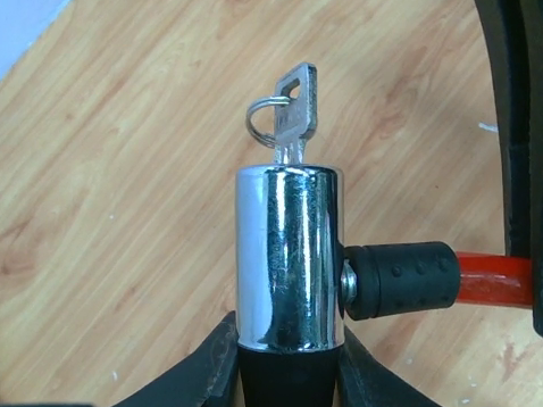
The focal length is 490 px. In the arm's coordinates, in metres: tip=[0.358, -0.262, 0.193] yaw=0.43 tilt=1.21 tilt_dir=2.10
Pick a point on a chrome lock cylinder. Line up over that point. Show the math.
Chrome lock cylinder: pixel (289, 251)
Spot straight below the gripper: (290, 328)
Offset right in the image ≈ 0.012 m
Offset up in the image ≈ 0.007 m
Image right, in the arm's axes = (cos(yaw), sin(yaw)) = (cos(0.43), sin(0.43)) = (0.909, 0.417)
Image up, in the arm's axes = (-sin(yaw), cos(yaw)) = (-0.417, 0.909)
Move = offset right · image right + offset up · image up = 0.012 · (0.909, 0.417) + 0.007 · (-0.417, 0.909) = (0.008, 0.011) m
New position = tip + move = (0.358, -0.262) + (0.008, 0.011) = (0.366, -0.251) m
Distance to move = √(0.008² + 0.011²) = 0.014 m
Lined up already (within 0.02 m)? 0.014 < 0.02, so yes
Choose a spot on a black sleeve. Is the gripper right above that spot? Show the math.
Black sleeve: pixel (399, 280)
Spot straight below the gripper: (290, 328)
Offset right in the image ≈ 0.034 m
Offset up in the image ≈ 0.004 m
Image right, in the arm's axes = (cos(yaw), sin(yaw)) = (cos(0.43), sin(0.43)) = (0.909, 0.417)
Image up, in the arm's axes = (-sin(yaw), cos(yaw)) = (-0.417, 0.909)
Move = offset right · image right + offset up · image up = 0.034 · (0.909, 0.417) + 0.004 · (-0.417, 0.909) = (0.029, 0.018) m
New position = tip + move = (0.358, -0.262) + (0.029, 0.018) = (0.387, -0.244) m
Distance to move = √(0.029² + 0.018²) = 0.034 m
Lined up (within 0.02 m)? 0.034 ≥ 0.02, so no
